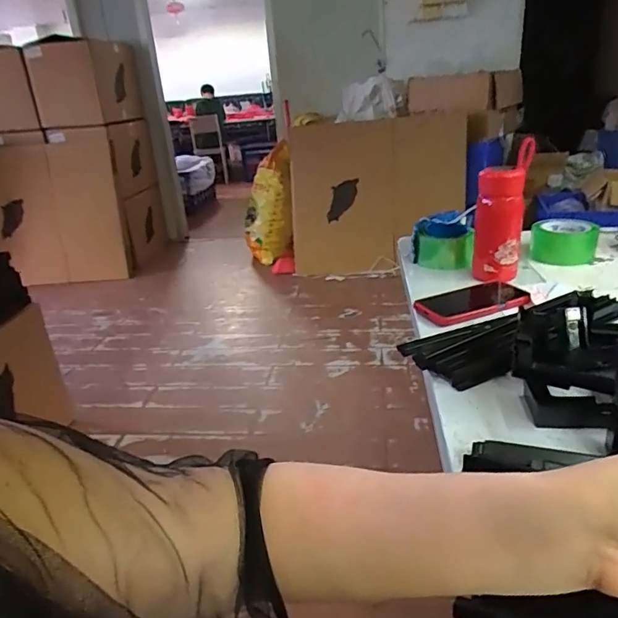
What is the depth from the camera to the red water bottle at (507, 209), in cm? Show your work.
Opposite edges: (526, 136), (504, 282)
Actual size parallel to the image plane ≈ 23.8 cm
Apparent size = sqrt((526 - 504)^2 + (282 - 136)^2) = 148 px
Focal length ≈ 500 px
Depth = focal length * actual size / apparent size = 500 * 23.8 / 148 = 80.4 cm
